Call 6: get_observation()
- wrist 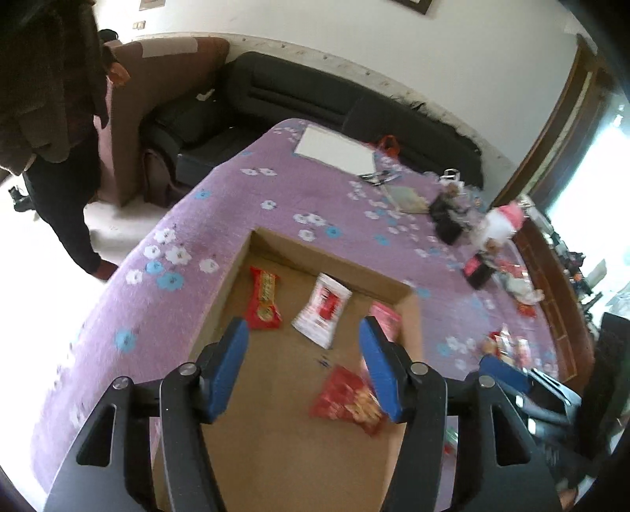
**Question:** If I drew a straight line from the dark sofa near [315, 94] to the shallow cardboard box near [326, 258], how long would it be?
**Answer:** Around 1340 mm.

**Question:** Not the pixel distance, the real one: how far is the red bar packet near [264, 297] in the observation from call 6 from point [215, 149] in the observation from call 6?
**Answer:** It's about 1103 mm.

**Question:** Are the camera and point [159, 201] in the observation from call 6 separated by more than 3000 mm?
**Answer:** No

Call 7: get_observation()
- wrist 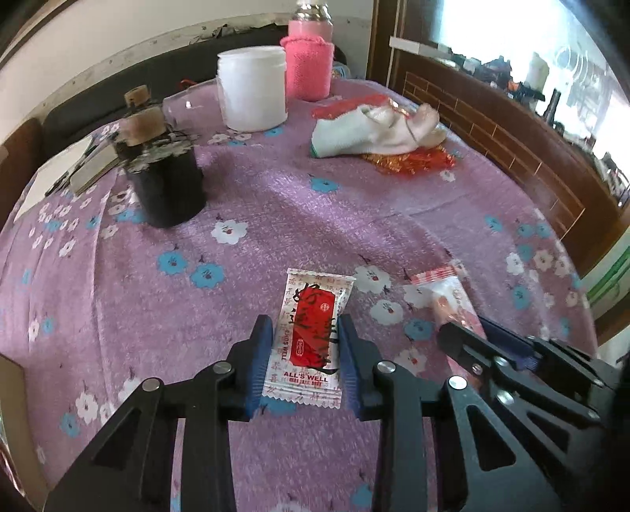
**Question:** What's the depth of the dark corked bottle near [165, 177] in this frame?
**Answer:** It's about 145 mm away.

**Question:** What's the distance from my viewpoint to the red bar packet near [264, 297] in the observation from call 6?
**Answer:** Depth: 220 mm.

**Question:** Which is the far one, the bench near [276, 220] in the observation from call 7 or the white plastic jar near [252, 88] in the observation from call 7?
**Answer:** The white plastic jar is more distant.

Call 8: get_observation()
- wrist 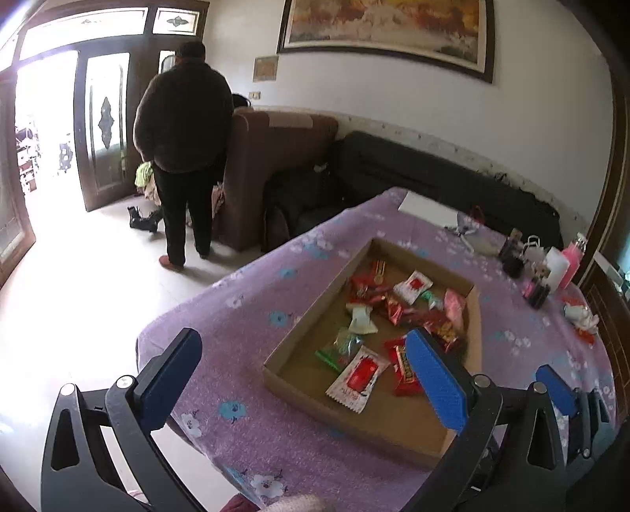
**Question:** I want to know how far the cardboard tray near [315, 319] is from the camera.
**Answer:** Estimated at 266 mm.

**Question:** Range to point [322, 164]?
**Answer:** It's roughly 1661 mm from the lens.

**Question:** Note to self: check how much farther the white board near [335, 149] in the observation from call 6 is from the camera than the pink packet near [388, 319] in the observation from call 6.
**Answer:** It's 269 mm farther away.

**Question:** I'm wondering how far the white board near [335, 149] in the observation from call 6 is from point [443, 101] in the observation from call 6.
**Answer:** That's roughly 1341 mm.

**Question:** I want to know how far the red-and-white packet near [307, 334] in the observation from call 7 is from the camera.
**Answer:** Somewhere near 116 mm.

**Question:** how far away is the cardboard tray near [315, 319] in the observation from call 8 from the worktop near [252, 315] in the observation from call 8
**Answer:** About 71 mm, straight-line.

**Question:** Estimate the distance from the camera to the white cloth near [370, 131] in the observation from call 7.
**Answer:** Its depth is about 191 mm.

